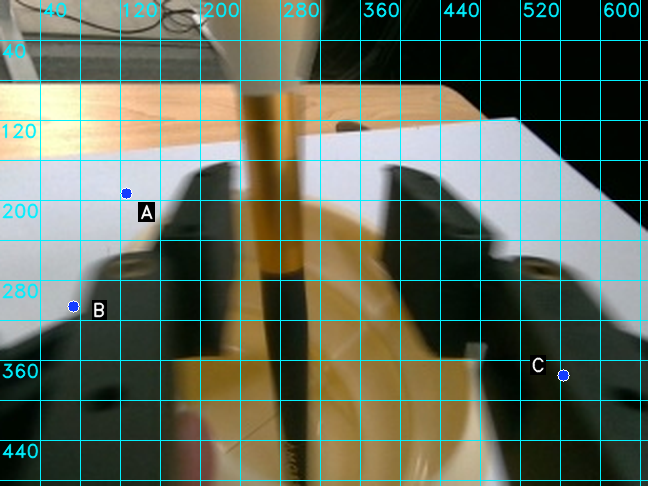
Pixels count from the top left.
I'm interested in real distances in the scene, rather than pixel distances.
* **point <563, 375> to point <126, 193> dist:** 223 millimetres
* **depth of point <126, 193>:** 230 millimetres
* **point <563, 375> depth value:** 61 millimetres
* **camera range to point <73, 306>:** 177 millimetres
